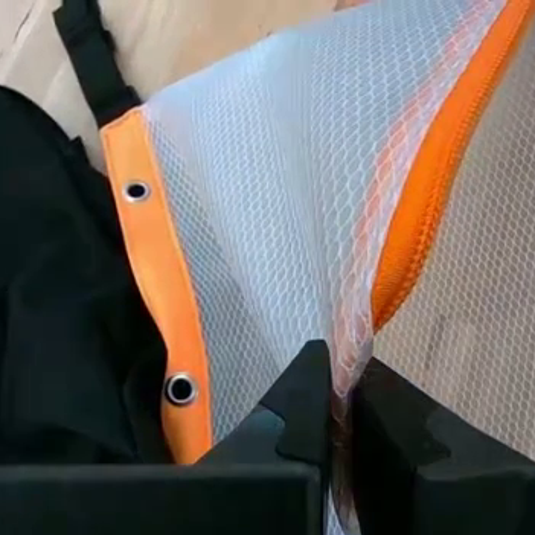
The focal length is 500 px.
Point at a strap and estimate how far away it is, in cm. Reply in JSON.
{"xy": [89, 40], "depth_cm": 31.8}
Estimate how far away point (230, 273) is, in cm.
21.4
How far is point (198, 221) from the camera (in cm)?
22.6
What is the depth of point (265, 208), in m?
0.213
